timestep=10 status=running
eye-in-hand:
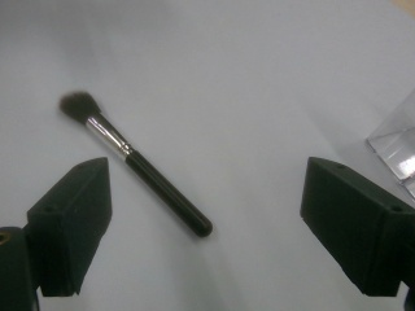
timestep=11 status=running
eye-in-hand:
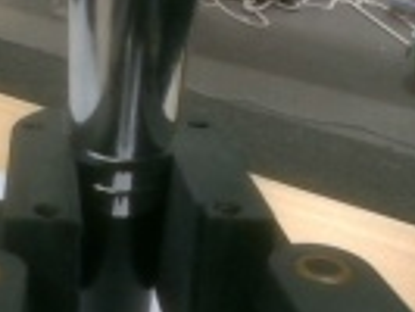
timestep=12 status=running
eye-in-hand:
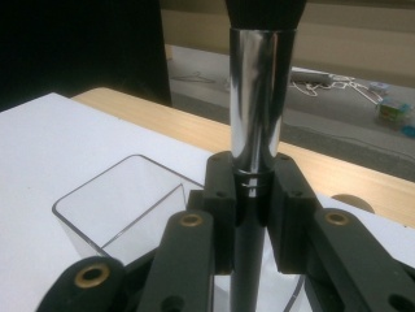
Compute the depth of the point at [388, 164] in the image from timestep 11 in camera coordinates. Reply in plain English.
The estimated depth of the point at [388, 164] in the image from timestep 11 from the camera is 1.51m.
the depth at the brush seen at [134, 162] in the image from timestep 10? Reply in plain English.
Relative to the camera, the brush seen at [134, 162] in the image from timestep 10 sits at a depth of 0.19m.
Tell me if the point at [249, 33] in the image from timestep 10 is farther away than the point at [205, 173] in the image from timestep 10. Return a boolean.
true
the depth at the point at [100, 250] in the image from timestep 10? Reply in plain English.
The point at [100, 250] in the image from timestep 10 has a depth from the camera of 0.16m.
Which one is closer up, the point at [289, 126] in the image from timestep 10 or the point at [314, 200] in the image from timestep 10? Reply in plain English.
For the point at [289, 126] in the image from timestep 10 versus the point at [314, 200] in the image from timestep 10, closer to the camera is the point at [314, 200] in the image from timestep 10.
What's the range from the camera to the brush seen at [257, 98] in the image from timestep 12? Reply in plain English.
In camera coordinates, the brush seen at [257, 98] in the image from timestep 12 has a depth of 0.06m.
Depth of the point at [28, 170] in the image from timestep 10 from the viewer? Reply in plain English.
Seen from the camera, the point at [28, 170] in the image from timestep 10 lies at a depth of 0.18m.
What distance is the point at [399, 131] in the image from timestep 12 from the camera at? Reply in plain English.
The point at [399, 131] in the image from timestep 12 appears at a camera distance of 1.45m.
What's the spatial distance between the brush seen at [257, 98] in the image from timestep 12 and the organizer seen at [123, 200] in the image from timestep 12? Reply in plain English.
The real-world distance between the brush seen at [257, 98] in the image from timestep 12 and the organizer seen at [123, 200] in the image from timestep 12 is approximately 0.15m.
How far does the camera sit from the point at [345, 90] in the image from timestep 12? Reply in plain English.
The depth at the point at [345, 90] in the image from timestep 12 is 1.87m.
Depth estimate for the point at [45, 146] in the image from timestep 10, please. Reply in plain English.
The z-distance from the camera to the point at [45, 146] in the image from timestep 10 is 0.19m.
